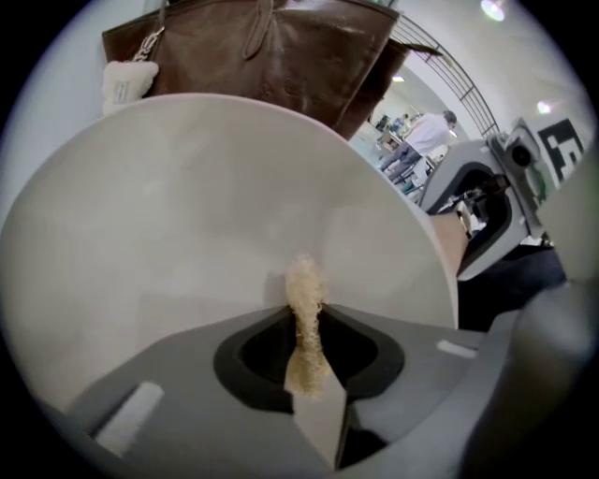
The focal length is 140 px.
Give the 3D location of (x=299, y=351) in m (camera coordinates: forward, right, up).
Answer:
(0.094, -0.002, -0.089)

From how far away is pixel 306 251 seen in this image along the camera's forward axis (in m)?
0.12

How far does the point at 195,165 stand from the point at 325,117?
5.37 inches

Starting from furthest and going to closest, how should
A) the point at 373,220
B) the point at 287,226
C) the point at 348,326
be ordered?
the point at 287,226 → the point at 373,220 → the point at 348,326

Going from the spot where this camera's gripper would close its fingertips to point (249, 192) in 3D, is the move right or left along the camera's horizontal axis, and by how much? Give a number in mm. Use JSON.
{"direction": "left", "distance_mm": 45}

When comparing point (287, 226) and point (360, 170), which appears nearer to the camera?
point (360, 170)

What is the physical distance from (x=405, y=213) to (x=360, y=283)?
60 mm

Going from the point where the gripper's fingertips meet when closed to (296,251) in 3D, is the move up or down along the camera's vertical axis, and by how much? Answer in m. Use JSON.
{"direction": "up", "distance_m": 0.043}

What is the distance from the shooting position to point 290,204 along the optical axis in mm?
99

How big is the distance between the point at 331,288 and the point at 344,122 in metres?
0.21

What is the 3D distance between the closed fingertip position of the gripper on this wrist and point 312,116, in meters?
0.18

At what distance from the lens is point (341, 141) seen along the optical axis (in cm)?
7.3

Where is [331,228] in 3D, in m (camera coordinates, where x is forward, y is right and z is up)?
(0.100, 0.022, 0.007)

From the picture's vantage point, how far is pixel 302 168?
0.09 meters

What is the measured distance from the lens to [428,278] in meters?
0.07

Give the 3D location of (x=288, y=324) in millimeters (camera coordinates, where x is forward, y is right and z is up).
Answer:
(87, -9, -58)

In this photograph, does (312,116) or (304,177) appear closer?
(304,177)

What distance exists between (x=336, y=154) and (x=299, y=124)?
2.9 cm

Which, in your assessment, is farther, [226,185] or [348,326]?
[226,185]

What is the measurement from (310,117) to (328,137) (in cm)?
8.4

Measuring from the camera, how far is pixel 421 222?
74 mm

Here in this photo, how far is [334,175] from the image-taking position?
0.08 m

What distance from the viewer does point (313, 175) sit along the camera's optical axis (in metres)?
0.09

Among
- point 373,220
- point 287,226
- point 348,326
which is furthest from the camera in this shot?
point 287,226

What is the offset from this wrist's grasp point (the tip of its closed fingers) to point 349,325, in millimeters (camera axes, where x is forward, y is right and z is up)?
(-44, 18, 7)

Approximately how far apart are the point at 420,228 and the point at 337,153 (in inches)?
2.77

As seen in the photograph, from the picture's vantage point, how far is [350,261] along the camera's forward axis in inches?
3.99
